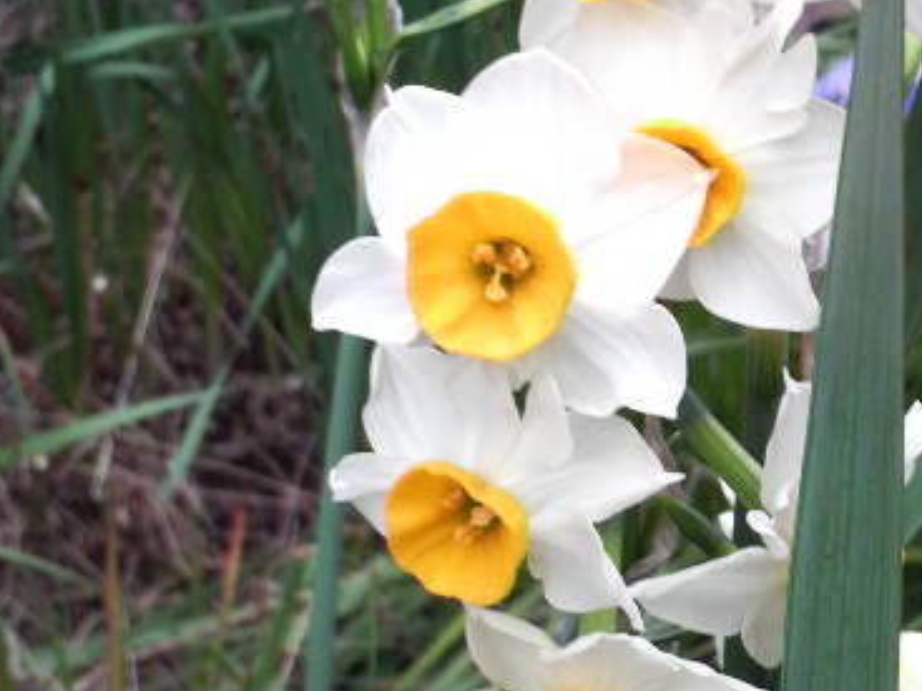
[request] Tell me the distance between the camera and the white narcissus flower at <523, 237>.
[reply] It's roughly 28.3 cm from the lens.
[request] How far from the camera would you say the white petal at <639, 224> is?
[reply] 28.1 cm from the camera.
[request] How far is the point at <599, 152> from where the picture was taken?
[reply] Approximately 28.2 cm.
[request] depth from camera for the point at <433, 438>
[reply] Close to 29.8 cm.
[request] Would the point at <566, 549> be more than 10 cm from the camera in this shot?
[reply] yes
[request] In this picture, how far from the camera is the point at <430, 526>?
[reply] About 29.8 cm.
